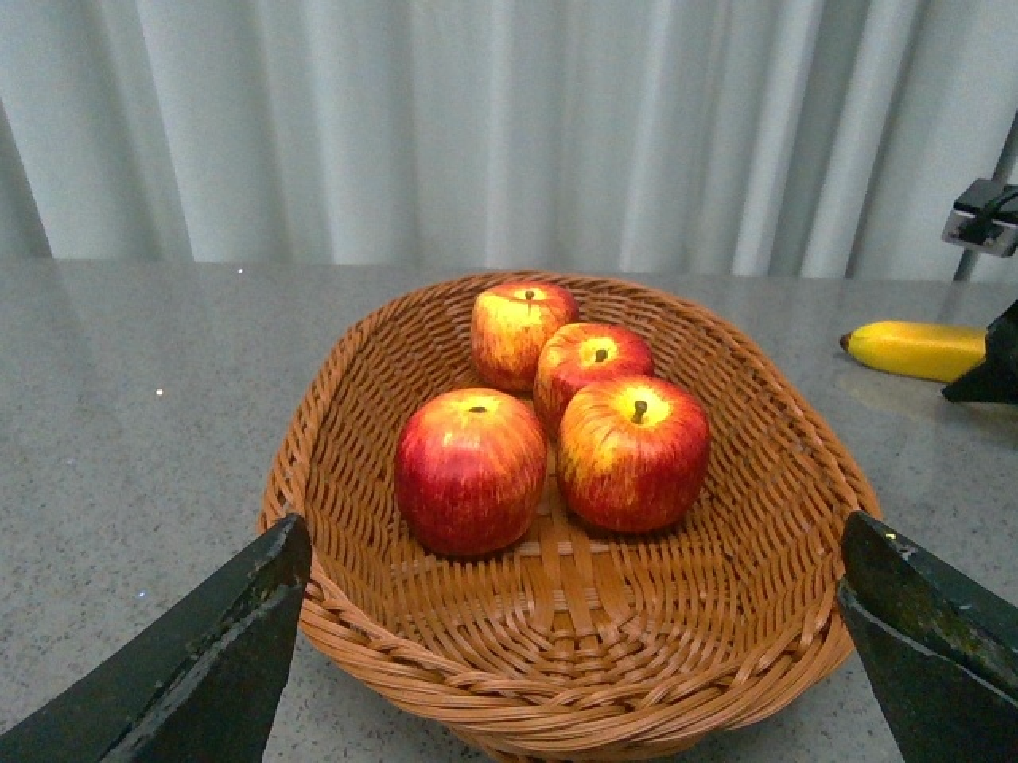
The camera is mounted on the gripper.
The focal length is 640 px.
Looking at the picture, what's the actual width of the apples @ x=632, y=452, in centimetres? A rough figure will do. 7cm.
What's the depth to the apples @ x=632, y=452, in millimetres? 267mm.
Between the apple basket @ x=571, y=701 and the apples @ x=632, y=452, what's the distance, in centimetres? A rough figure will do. 12cm.
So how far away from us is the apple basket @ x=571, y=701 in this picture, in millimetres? 165mm.
